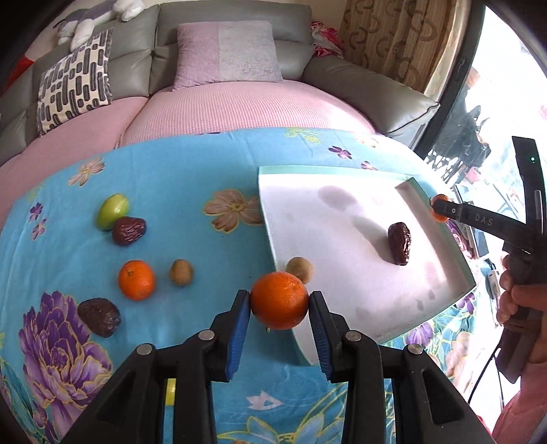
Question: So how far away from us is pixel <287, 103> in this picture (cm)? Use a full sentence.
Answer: Pixel <287, 103> has a depth from the camera of 47.9 centimetres.

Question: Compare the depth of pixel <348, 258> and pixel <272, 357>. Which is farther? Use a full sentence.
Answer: Of pixel <348, 258> and pixel <272, 357>, the one sitting further away is pixel <348, 258>.

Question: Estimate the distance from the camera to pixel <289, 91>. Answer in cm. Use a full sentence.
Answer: Looking through the camera, pixel <289, 91> is about 54.8 centimetres away.

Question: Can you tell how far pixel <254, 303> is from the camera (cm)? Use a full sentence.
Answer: In this image, the depth of pixel <254, 303> is roughly 11.2 centimetres.

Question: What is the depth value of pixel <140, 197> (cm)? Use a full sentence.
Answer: The distance between the camera and pixel <140, 197> comes out to 23.8 centimetres.

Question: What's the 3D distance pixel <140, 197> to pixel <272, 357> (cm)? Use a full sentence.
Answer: The real-world distance between pixel <140, 197> and pixel <272, 357> is approximately 25.5 centimetres.

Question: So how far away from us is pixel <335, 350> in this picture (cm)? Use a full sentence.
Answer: Seen from the camera, pixel <335, 350> lies at a depth of 7.3 centimetres.

